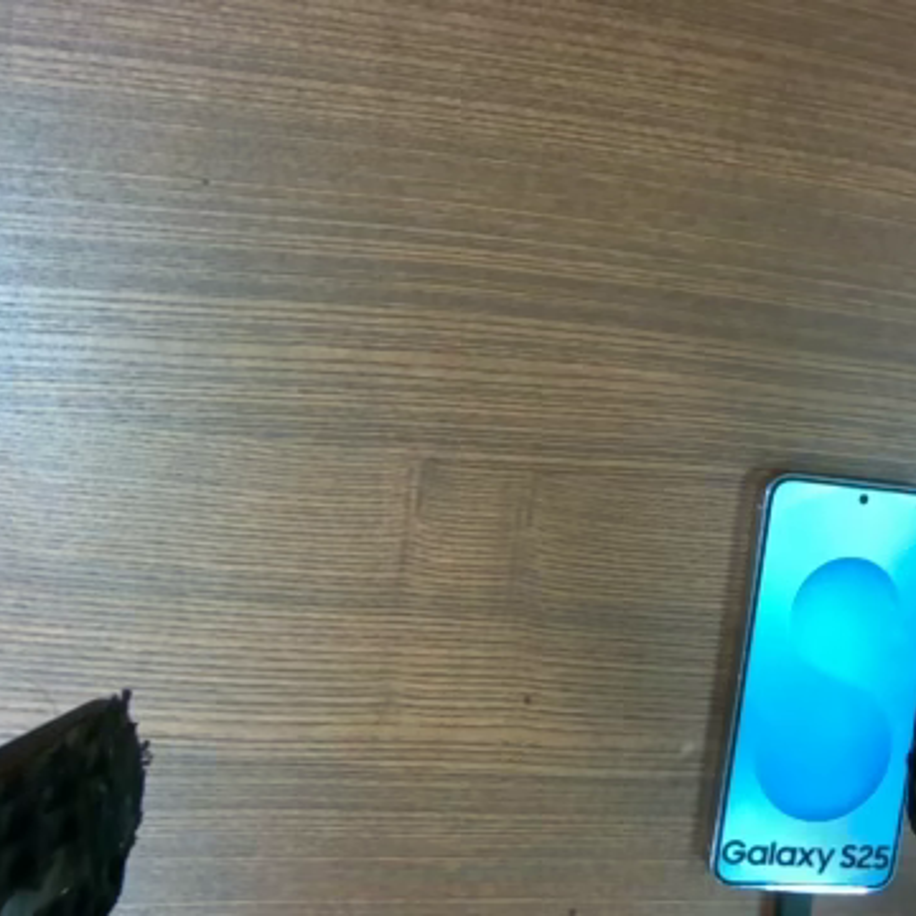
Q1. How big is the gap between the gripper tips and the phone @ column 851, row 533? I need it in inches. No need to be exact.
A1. 9

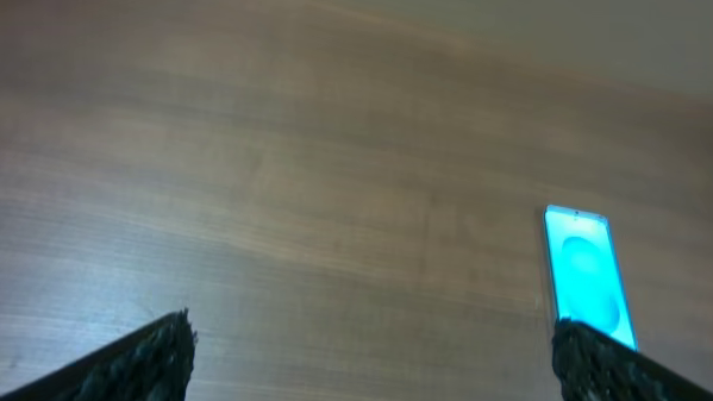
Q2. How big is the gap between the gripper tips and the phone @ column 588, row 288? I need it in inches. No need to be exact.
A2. 13

